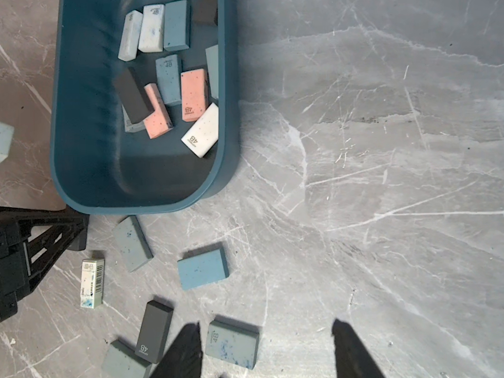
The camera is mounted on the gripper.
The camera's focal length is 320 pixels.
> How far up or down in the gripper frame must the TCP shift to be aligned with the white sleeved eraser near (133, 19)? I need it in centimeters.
6.2 up
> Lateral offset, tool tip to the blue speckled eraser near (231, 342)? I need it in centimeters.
3.2 left
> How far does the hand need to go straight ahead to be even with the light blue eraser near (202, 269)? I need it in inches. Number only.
6.0
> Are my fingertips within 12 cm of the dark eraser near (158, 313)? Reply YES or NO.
NO
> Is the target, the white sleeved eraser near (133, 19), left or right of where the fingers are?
left
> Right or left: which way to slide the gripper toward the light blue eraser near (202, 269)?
left
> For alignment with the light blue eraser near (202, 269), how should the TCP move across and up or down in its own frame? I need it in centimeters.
5.9 left / 12.2 down
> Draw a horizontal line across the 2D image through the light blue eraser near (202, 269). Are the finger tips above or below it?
below
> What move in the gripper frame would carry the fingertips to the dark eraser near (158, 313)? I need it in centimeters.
10.1 left / 16.0 down / 13.9 forward
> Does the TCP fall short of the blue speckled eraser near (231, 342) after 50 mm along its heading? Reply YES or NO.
YES
